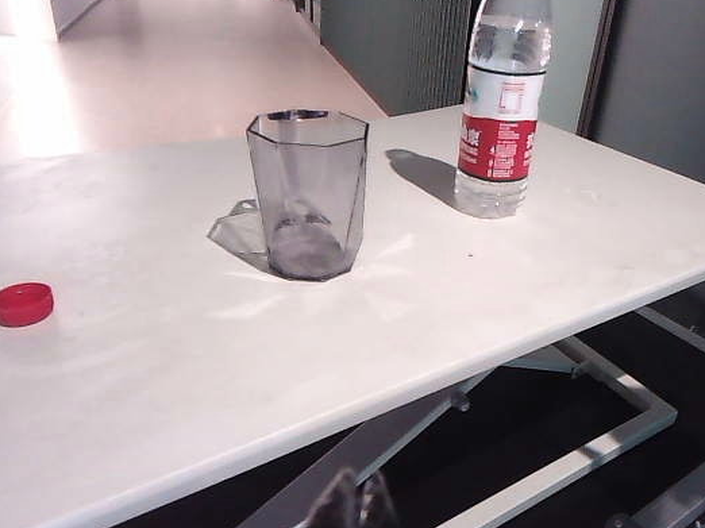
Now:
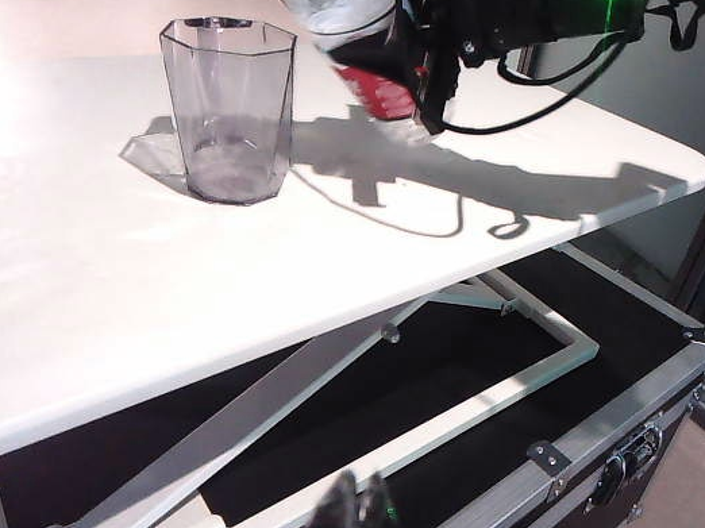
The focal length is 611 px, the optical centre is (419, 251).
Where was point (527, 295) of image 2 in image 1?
[598, 357]
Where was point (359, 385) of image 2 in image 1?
[429, 452]
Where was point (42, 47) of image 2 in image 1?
[130, 125]
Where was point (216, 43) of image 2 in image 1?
[296, 136]
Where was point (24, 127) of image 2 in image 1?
[123, 212]
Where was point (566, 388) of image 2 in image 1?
[644, 457]
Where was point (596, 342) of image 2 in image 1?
[673, 407]
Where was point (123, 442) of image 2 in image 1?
[204, 509]
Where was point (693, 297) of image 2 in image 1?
out of view
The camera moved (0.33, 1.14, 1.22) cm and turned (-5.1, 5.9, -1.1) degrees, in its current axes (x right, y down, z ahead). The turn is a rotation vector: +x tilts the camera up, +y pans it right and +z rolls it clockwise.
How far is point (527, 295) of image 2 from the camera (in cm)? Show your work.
Match in image 1: (598, 357)
Lens distortion: small
Corrected for the turn = (598, 357) rotated by (5.1, -5.9, 1.1) degrees = (528, 302)
Disparity in y = 302 - 295 = 7 px, too small to triangulate
Depth by eye ~ 80.8 cm
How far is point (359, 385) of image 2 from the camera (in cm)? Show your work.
Match in image 1: (429, 452)
Lens distortion: small
Corrected for the turn = (429, 452) rotated by (5.1, -5.9, 1.1) degrees = (363, 393)
Disparity in y = 393 - 385 = 8 px, too small to triangulate
Depth by eye ~ 63.6 cm
